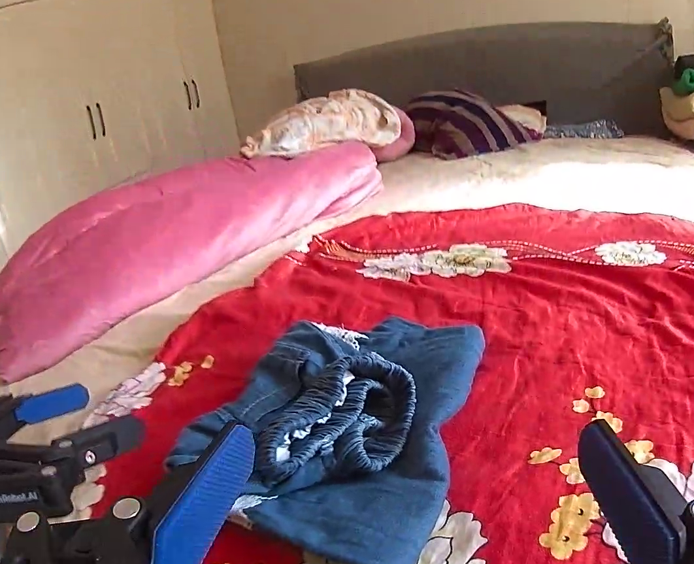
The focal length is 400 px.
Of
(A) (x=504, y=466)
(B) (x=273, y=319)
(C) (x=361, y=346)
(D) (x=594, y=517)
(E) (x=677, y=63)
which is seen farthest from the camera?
(E) (x=677, y=63)

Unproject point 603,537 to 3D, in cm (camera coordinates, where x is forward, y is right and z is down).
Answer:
(15.1, 13.3, 13.7)

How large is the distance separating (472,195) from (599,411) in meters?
0.715

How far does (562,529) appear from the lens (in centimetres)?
16.5

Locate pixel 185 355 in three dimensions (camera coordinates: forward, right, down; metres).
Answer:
(0.462, -0.201, 0.085)

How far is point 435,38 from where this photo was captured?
6.101 ft

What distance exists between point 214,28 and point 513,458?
3.379 metres

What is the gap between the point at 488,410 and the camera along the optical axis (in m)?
0.271

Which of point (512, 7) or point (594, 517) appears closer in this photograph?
point (594, 517)

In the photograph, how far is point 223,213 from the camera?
805mm

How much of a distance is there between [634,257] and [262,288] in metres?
0.490

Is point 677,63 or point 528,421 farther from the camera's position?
point 677,63

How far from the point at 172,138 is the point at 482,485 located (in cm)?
281.1

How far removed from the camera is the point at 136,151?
2.230 m

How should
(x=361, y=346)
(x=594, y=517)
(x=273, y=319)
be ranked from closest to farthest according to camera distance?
(x=594, y=517), (x=361, y=346), (x=273, y=319)

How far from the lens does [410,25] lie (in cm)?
200.7

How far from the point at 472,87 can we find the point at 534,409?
1965mm

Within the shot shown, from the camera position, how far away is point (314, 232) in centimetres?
87.9

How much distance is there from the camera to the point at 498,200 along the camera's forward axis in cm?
78.5

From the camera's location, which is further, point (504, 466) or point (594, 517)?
point (504, 466)

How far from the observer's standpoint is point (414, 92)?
1.976 meters

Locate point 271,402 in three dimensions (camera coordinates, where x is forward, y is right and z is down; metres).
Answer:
(0.283, -0.057, 0.086)

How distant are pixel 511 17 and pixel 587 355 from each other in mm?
2173
